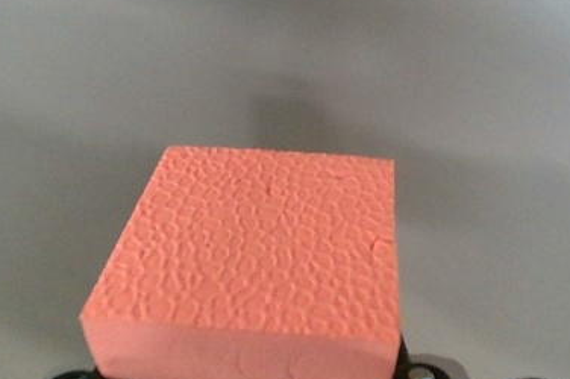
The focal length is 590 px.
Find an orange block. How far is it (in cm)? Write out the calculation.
Position in the image: (238, 316)
Opposite edges: (82, 310), (397, 310)
Size in pixels = 397 − 82 = 315 px
Physical size ≈ 5.8 cm
Distance from the camera = focal length × physical size / size in pixels = 590 × 5.8 / 315 = 10.9 cm
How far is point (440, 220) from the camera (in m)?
0.243
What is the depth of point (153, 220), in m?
0.128
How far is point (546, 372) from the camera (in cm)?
24.9
